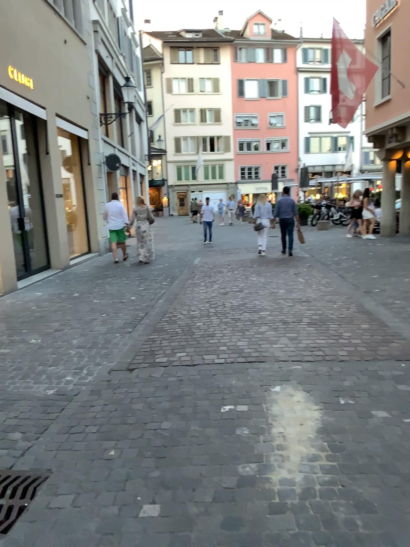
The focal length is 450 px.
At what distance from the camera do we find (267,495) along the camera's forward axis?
207 cm

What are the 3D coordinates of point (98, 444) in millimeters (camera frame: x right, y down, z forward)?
(-621, 1037, 2662)

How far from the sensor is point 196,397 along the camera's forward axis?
10.5ft

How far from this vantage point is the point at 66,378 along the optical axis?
3.70m

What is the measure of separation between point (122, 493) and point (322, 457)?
1.03 m

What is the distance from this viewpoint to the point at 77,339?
472cm

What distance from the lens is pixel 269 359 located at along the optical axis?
12.8 feet

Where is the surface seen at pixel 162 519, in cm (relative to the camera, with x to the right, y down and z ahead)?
(-18, 110, 198)

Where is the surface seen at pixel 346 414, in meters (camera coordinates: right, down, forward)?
(0.88, 0.91, 2.81)

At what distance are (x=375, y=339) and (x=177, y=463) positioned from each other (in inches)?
101

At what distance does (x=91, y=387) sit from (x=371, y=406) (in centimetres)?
204

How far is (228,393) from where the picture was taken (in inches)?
127

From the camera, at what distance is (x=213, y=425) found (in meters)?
2.77

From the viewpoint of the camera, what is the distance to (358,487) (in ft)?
6.88

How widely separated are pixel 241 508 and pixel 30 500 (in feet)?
3.40

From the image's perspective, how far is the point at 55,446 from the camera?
2.68 metres
